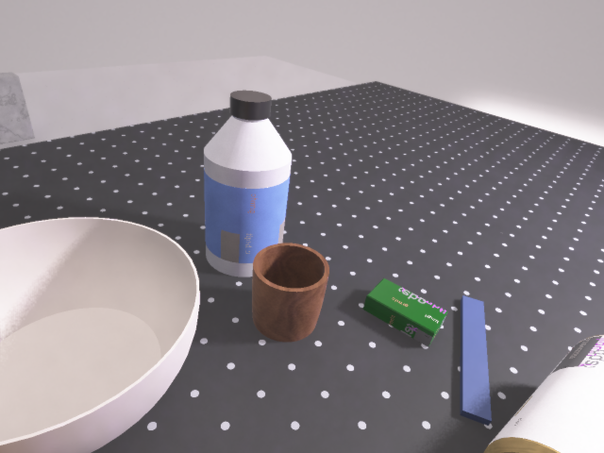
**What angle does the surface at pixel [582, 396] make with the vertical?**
approximately 61 degrees

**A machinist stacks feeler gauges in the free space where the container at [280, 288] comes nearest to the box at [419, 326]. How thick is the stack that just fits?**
approximately 3.8 centimeters

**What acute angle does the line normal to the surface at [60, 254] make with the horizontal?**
approximately 16 degrees

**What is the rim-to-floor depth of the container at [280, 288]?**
approximately 4.8 centimeters

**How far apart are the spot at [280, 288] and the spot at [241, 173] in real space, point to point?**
approximately 8.8 centimeters

